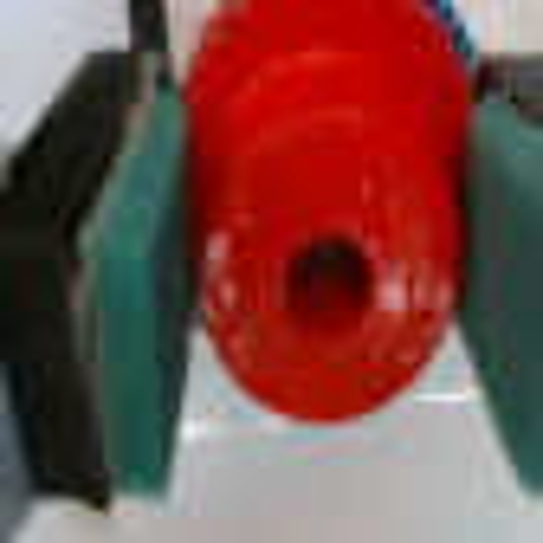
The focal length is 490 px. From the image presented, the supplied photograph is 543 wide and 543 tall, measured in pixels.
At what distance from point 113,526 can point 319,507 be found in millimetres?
186

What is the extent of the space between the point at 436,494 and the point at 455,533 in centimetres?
5.4

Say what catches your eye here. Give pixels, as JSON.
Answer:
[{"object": "red gear", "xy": [319, 210]}]

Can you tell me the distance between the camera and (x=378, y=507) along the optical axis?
37.9 cm

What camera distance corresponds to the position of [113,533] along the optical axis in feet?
1.280

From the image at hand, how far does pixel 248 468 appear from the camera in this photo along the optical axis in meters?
0.369

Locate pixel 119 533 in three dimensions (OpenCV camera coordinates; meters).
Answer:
(-0.138, 0.234, 0.391)

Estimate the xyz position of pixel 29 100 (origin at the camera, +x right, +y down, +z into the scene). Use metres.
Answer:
(-0.182, -0.129, 0.325)

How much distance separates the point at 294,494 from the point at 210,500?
0.070 meters

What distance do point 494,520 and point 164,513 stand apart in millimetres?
292

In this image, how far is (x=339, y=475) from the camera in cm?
37.0

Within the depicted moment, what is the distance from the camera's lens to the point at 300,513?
14.97 inches

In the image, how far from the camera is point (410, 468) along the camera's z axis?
36.8cm

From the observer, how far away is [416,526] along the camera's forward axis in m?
0.386

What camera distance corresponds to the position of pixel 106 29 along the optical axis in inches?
12.29
